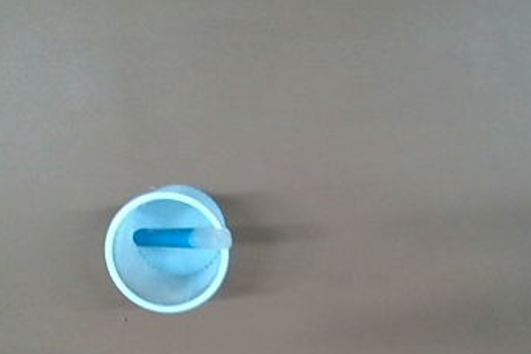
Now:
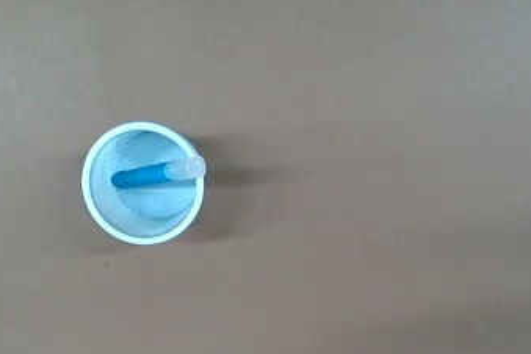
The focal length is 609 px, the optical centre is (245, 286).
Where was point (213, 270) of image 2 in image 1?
[234, 326]
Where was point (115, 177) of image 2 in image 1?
[136, 235]
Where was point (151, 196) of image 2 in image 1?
[173, 254]
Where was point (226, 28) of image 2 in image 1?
[252, 87]
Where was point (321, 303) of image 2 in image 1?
out of view
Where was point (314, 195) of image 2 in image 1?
[337, 253]
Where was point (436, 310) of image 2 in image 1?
out of view
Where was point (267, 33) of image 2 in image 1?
[293, 92]
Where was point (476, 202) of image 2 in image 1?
[503, 264]
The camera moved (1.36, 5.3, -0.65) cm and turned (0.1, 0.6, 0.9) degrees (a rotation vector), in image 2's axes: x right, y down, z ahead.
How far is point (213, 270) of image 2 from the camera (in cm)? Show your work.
Same point in image 1: (234, 326)
Lens distortion: small
With the camera's turn undone = (234, 326) rotated by (-0.1, -0.6, -0.9) degrees = (228, 327)
Disparity in y = 327 - 270 = 57 px
Pixels from centre = 327 - 286 = 41 px
Depth = (focal length * move down - pixels from centre * move ahead) / disparity = (609 * 5.3 - 41 * (-0.65)) / 57 = (3227.7 - (-26.65)) / 57 = 3254.35 / 57 = 57.1 cm
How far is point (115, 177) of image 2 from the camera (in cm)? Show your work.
Same point in image 1: (136, 235)
Lens distortion: small
With the camera's turn undone = (136, 235) rotated by (-0.1, -0.6, -0.9) degrees = (129, 238)
Disparity in y = 238 - 177 = 61 px
Pixels from centre = 238 - 286 = -48 px
Depth = (focal length * move down - pixels from centre * move ahead) / disparity = (609 * 5.3 - (-48) * (-0.65)) / 61 = (3227.7 - 31.2) / 61 = 3196.5 / 61 = 52.4 cm
